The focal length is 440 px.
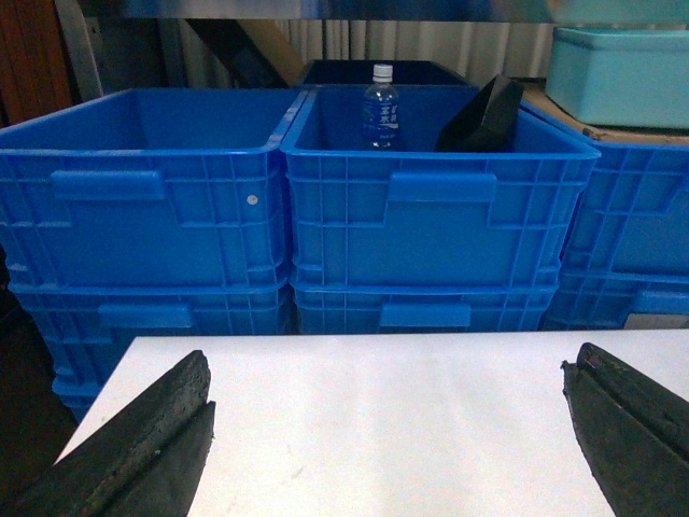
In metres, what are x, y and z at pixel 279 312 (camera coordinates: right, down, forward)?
(-0.087, 0.051, 0.507)

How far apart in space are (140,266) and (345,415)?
26.9 centimetres

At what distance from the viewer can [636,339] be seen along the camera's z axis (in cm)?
49.5

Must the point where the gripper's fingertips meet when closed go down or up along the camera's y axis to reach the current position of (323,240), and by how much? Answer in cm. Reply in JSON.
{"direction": "up", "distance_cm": 5.2}

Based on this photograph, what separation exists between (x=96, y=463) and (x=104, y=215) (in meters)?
0.429

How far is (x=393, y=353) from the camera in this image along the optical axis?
0.469 meters

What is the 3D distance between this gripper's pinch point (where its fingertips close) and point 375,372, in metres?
0.357

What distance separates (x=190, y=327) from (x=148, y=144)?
0.431 meters

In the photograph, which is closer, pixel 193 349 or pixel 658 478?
pixel 658 478

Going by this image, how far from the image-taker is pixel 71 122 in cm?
57.4

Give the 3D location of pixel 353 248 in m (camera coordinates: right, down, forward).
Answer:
(-0.001, -0.022, 0.464)

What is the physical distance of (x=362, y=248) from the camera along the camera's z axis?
18.28 inches

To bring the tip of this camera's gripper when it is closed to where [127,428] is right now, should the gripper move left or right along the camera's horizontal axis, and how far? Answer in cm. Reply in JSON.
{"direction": "left", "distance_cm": 4.8}

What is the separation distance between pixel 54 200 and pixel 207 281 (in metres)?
0.165

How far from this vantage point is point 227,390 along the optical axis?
1.389ft

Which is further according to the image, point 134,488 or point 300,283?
point 300,283

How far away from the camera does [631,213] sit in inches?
19.08

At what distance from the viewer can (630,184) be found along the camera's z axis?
18.48 inches

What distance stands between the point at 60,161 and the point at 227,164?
155 mm

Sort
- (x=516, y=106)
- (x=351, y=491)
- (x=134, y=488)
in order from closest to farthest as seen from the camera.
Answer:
(x=134, y=488) < (x=351, y=491) < (x=516, y=106)

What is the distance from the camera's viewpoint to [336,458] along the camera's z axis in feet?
1.180

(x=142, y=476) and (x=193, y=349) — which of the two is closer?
(x=142, y=476)

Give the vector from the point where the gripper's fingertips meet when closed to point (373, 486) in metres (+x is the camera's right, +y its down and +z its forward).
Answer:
(0.006, 0.148, 0.238)

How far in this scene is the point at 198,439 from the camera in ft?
0.313

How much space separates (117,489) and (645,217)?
1.855ft

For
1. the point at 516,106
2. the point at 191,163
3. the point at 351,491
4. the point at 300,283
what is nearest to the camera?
the point at 351,491

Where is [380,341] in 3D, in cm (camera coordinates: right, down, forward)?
(2.9, 8.2, 48.6)
